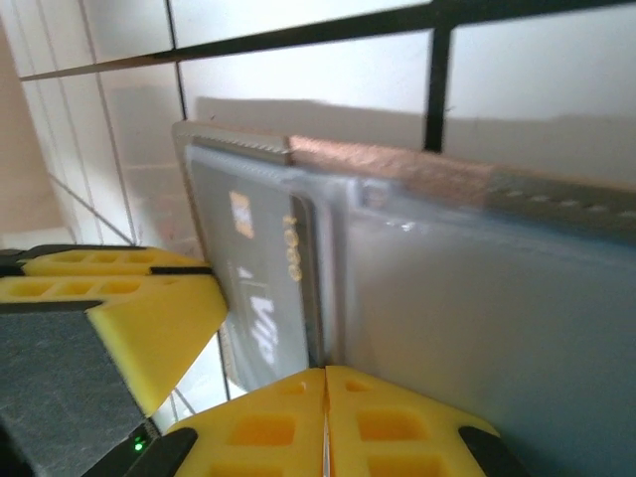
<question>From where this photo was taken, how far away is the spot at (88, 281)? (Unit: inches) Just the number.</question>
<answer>4.6</answer>
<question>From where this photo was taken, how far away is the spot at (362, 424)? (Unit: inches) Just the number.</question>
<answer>2.8</answer>
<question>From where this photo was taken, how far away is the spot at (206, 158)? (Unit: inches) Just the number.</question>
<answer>4.4</answer>
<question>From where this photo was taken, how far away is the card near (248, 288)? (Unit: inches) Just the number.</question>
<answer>4.5</answer>
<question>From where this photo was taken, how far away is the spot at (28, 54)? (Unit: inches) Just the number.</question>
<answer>13.1</answer>
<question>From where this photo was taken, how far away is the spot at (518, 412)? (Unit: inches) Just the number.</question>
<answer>2.5</answer>
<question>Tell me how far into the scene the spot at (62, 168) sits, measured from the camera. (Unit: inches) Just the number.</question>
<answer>14.4</answer>
